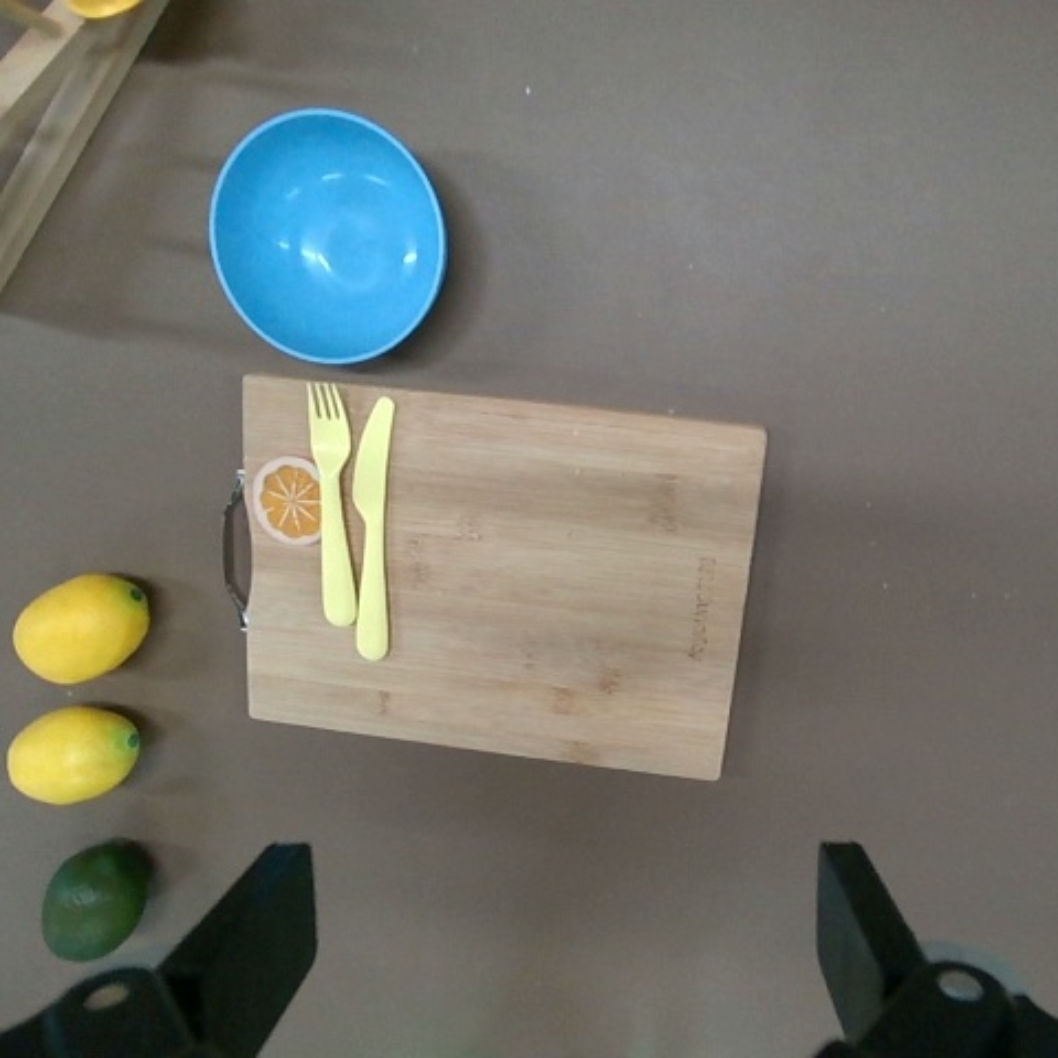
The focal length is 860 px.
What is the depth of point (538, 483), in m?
0.53
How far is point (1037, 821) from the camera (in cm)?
57.0
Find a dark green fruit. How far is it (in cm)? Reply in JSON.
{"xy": [93, 902], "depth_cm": 58.8}
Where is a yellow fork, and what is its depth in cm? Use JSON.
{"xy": [331, 501], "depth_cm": 54.0}
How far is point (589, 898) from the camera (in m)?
0.61
